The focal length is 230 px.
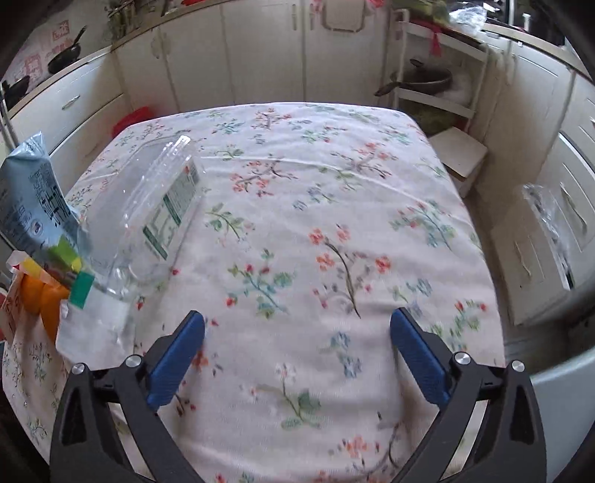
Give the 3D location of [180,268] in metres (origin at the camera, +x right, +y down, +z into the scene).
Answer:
(-0.077, 0.012, 0.137)

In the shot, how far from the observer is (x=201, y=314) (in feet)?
0.361

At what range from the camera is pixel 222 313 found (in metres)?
0.120

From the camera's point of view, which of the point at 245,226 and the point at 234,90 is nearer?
the point at 245,226

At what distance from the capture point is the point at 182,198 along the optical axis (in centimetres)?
13.7

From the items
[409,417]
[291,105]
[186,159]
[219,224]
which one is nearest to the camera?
[409,417]

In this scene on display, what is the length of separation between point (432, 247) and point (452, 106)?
888 millimetres

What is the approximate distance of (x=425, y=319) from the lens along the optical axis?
11.0 cm

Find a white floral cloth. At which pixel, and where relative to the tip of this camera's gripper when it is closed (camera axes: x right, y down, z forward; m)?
[335, 230], offset (0.024, -0.049, 0.020)

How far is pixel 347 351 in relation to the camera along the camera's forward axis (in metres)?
0.105

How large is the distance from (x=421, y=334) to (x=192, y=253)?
0.465ft

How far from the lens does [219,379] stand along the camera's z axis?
0.322 feet

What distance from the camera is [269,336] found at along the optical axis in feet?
0.367

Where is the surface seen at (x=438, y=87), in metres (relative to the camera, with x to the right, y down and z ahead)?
(0.524, -0.602, 0.568)

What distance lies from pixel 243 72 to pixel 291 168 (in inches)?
41.41

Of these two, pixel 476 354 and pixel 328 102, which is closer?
pixel 476 354

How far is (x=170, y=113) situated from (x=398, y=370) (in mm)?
1500

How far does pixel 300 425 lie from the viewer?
0.277ft
